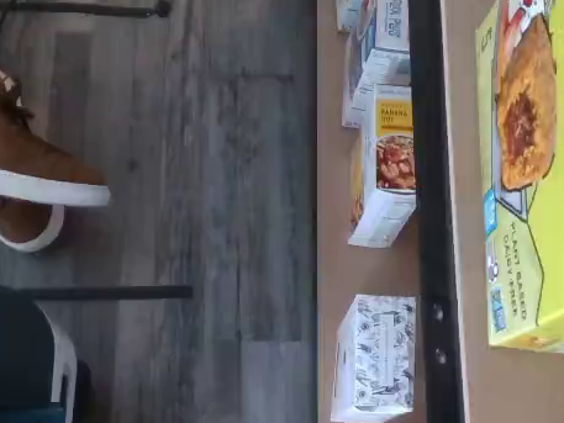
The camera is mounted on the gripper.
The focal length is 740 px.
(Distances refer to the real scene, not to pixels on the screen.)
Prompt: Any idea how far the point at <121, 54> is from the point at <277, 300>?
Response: 460 mm

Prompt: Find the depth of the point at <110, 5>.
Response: 1216 mm

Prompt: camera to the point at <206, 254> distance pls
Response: 1063 mm

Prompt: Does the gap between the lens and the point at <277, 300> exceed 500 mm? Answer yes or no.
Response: yes

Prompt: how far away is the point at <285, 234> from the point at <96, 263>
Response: 271 mm

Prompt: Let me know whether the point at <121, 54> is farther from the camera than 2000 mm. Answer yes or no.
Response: no

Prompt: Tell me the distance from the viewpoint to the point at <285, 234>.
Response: 1077 mm

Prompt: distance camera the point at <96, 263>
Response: 1058 mm

